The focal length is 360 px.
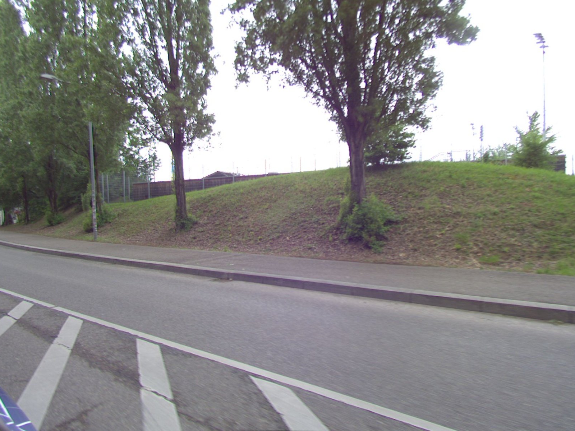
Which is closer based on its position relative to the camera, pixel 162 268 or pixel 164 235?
pixel 162 268

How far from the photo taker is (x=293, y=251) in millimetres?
12409

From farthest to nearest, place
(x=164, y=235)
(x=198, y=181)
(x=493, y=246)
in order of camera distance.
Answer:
1. (x=198, y=181)
2. (x=164, y=235)
3. (x=493, y=246)

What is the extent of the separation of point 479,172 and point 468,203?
8.65 ft

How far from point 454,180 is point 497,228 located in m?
3.53

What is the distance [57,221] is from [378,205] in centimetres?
2929

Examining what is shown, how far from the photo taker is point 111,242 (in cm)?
1884

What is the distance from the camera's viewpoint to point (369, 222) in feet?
37.1

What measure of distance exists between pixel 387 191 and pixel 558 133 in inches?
286

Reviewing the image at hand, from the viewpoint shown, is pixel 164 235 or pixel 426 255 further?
pixel 164 235

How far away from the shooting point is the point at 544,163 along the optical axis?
49.5ft

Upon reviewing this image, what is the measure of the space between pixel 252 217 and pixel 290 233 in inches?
127

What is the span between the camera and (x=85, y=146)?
76.5ft

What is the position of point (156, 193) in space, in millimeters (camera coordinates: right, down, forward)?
(-11060, -1831, 29989)

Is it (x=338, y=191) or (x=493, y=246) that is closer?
(x=493, y=246)

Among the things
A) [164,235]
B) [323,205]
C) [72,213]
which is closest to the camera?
[323,205]

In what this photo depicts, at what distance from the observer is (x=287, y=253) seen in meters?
12.4

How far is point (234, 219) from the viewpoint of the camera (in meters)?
17.2

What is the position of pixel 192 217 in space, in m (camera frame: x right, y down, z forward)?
(-4.98, 0.13, 18.64)

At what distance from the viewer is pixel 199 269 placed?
30.2 ft

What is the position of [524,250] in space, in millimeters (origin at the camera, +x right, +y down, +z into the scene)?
(6008, 857, 9245)

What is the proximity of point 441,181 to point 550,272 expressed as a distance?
6.49 m

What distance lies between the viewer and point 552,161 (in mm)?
14767
